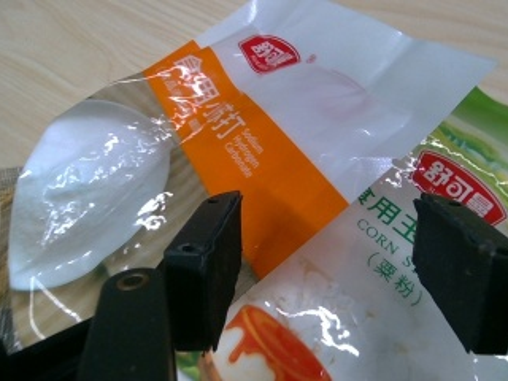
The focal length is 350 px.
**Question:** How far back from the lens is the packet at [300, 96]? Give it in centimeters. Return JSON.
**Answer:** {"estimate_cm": 14.5}

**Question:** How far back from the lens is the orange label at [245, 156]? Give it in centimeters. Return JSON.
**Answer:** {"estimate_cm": 13.1}

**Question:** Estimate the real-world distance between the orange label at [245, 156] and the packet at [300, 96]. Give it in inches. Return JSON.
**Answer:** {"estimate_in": 1.5}

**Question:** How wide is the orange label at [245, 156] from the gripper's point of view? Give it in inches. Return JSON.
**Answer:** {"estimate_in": 1.4}

